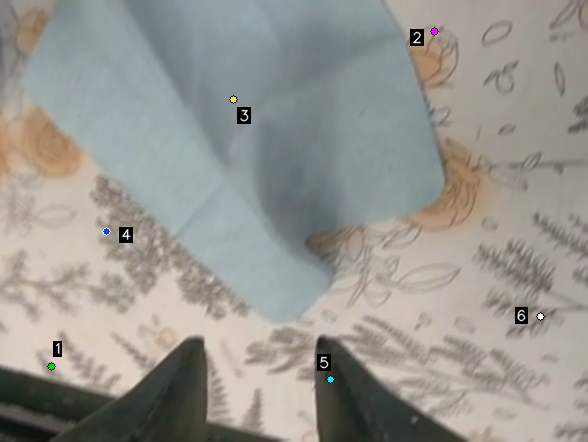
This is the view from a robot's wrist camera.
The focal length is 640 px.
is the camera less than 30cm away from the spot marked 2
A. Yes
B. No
A
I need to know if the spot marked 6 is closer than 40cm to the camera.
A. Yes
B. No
A
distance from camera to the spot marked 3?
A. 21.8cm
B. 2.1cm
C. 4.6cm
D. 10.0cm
A
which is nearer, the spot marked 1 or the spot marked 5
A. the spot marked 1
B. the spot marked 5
B
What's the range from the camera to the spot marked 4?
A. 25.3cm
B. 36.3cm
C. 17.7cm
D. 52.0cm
A
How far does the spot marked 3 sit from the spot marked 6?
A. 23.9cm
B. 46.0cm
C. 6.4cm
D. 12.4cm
D
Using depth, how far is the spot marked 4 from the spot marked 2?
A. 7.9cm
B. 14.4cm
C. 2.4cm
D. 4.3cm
B
